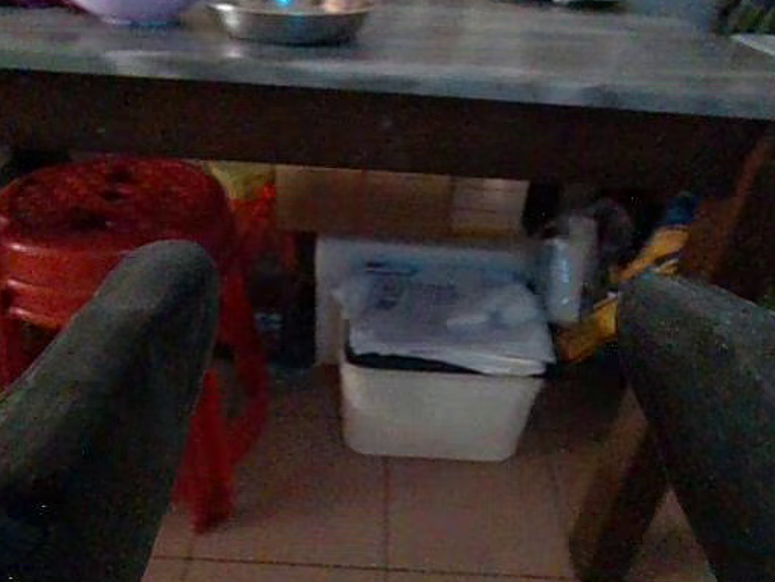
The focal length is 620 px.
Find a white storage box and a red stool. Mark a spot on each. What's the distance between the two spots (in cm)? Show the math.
White storage box: pixel (398, 413), depth ≈ 96.8 cm
Red stool: pixel (60, 226), depth ≈ 73.5 cm
Difference across the image ≈ 50.1 cm
Depth difference = 96.8 − 73.5 = 23.3 cm
Total distance = √(difference across the image² + depth difference²) = √(50.1² + 23.3²) = 55.3 cm
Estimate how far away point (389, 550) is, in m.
0.90
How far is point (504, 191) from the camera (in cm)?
107.3
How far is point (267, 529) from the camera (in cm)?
91.2
